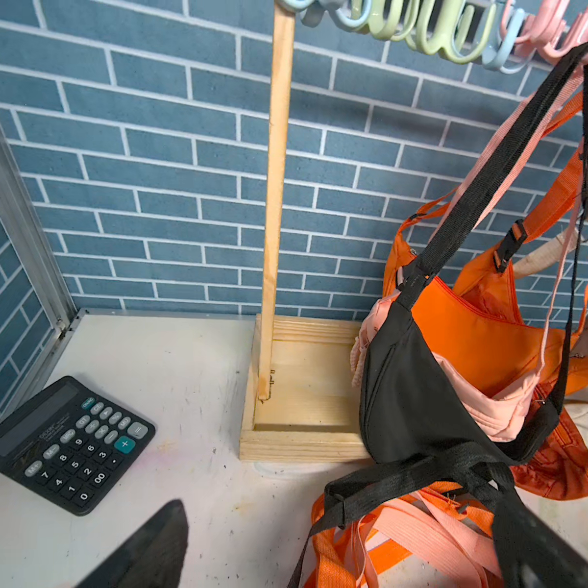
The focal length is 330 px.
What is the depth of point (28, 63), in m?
0.402
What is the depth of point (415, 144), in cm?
52.6
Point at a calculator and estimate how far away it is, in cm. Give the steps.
Pixel: (66, 445)
Edge pixels: (14, 412), (123, 475)
Apparent size = sqrt((123 - 14)**2 + (475 - 412)**2) = 126 px
Real size ~ 15.0 cm
Depth = focal length * real size / apparent size = 330 * 15.0 / 126 = 39.3 cm
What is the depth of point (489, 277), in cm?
50.4
